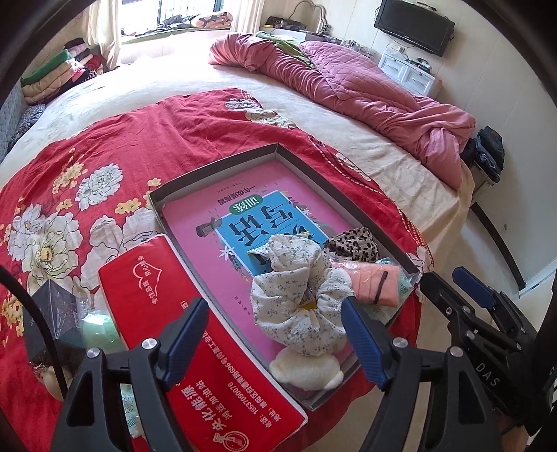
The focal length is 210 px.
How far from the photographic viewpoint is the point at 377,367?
67 mm

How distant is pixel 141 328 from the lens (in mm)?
111

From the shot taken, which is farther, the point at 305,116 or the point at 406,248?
the point at 305,116

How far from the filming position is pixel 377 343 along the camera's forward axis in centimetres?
7.4

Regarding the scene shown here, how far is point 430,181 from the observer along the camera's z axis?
0.45 meters

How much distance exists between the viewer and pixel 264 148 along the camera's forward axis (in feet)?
1.06

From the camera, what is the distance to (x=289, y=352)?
0.540 feet

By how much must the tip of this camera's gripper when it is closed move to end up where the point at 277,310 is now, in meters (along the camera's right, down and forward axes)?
(0.001, 0.017, 0.029)

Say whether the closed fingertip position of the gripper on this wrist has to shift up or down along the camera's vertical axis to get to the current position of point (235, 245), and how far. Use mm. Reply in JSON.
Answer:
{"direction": "up", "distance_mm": 32}

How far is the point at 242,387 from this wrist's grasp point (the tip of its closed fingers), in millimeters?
61

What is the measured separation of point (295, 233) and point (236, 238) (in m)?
0.08

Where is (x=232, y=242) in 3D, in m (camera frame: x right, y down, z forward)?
(-0.052, -0.001, 0.251)

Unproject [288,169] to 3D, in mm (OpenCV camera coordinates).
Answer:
(20, -122, 341)

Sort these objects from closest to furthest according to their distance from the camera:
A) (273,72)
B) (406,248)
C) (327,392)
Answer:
(327,392)
(406,248)
(273,72)

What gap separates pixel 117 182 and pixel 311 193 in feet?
1.06

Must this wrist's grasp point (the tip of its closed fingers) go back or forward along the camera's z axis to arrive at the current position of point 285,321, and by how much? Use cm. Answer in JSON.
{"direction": "forward", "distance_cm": 2.6}

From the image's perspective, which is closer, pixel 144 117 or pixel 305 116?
pixel 144 117

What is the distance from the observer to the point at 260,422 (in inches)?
3.76

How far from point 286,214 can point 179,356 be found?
0.24m

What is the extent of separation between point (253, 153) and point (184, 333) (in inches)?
11.59

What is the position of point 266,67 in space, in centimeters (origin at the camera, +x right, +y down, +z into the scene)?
(-4.0, -71.9, 65.4)

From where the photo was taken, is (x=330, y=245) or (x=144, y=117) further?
(x=144, y=117)

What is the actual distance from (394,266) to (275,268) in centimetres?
12.7

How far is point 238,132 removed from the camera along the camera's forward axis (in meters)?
0.37

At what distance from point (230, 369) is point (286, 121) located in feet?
1.64

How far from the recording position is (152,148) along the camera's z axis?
0.33 meters

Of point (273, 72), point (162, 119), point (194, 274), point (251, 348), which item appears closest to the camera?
point (251, 348)
